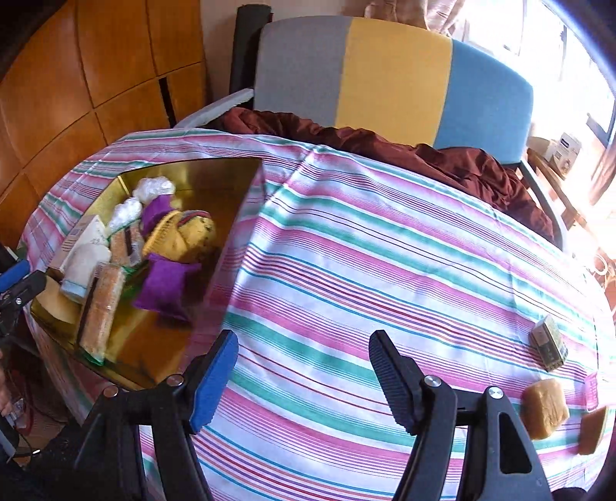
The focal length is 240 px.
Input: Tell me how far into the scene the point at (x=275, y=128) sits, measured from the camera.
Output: Around 488mm.
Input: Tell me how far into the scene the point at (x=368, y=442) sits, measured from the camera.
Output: Around 143mm.
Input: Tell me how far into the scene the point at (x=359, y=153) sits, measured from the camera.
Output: Around 381mm.
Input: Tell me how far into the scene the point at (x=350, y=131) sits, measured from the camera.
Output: Around 384mm.
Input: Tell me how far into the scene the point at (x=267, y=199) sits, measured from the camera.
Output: Around 297mm.
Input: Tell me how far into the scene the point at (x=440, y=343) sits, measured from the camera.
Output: Around 192mm.
